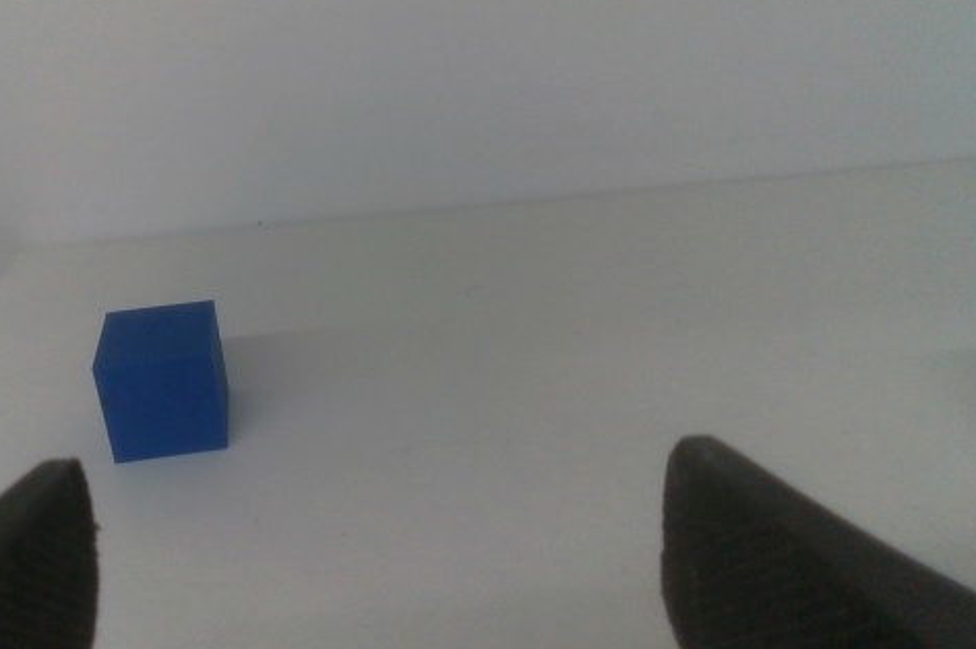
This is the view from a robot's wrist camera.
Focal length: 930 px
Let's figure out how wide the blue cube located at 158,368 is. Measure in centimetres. About 5.4 centimetres, judging by the image.
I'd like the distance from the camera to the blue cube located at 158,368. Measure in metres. The blue cube located at 158,368 sits about 0.399 metres away.
